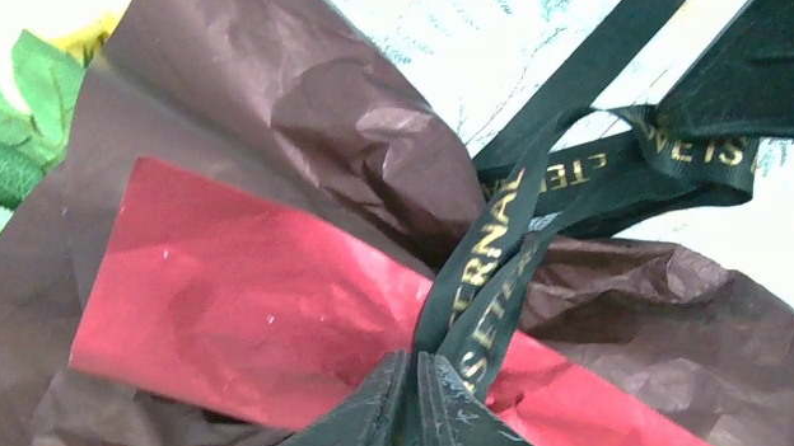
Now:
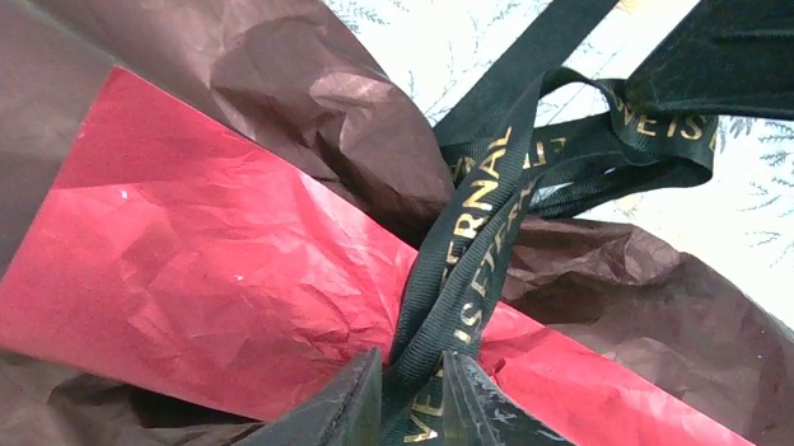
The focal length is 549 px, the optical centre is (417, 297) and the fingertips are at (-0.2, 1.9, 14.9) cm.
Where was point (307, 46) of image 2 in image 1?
[355, 84]
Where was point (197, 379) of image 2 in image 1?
[245, 398]
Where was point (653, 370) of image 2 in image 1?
[687, 392]
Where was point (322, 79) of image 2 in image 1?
[368, 114]
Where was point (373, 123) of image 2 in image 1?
[414, 152]
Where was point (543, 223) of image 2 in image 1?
[576, 243]
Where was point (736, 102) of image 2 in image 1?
[778, 124]
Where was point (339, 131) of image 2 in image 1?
[382, 161]
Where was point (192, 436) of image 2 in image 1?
[248, 434]
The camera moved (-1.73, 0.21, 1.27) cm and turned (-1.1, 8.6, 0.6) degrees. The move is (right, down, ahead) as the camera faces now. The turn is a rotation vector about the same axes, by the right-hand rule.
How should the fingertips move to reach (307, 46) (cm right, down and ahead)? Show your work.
In image 1: (355, 84)
Lens distortion: small
Without the rotation = (355, 84) rotated by (1.1, -8.6, -0.6) degrees = (266, 66)
Parallax in x = 266 − 307 = -41 px
Pixels from centre = 266 − 417 = -151 px
Depth = (focal length × move right − pixels from centre × move ahead) / parallax = (549 × (-1.73) − (-151) × 1.27) / (-41) = (-949.77 − (-191.77)) / (-41) = -758 / (-41) = 18.5 cm
Right of the camera ≈ -3.8 cm
Down from the camera ≈ -8.6 cm
Offset = (right, down, depth) − fingertips = (-3.8, -8.6, 18.5) − (-0.2, 1.9, 14.9) = (-3.6, -10.5, 3.6) cm
Is that point where the fingertips would close? no
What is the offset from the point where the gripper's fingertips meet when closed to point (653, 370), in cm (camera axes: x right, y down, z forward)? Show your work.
In image 1: (687, 392)
Lens distortion: small
Without the rotation = (687, 392) rotated by (1.1, -8.6, -0.6) degrees = (591, 374)
Parallax in x = 591 − 653 = -62 px
Pixels from centre = 591 − 417 = 174 px
Depth = (focal length × move right − pixels from centre × move ahead) / parallax = (549 × (-1.73) − 174 × 1.27) / (-62) = (-949.77 − 220.98) / (-62) = -1170.75 / (-62) = 18.9 cm
Right of the camera = (x − centre x) × depth / focal length = (653 − 417) × 18.9 / 549 = 8.1 cm
Down from the camera = (y − centre y) × depth / focal length = (370 − 297) × 18.9 / 549 = 2.5 cm
Offset = (right, down, depth) − fingertips = (8.1, 2.5, 18.9) − (-0.2, 1.9, 14.9) = (8.3, 0.6, 4.0) cm
Is that point where the fingertips would close? no
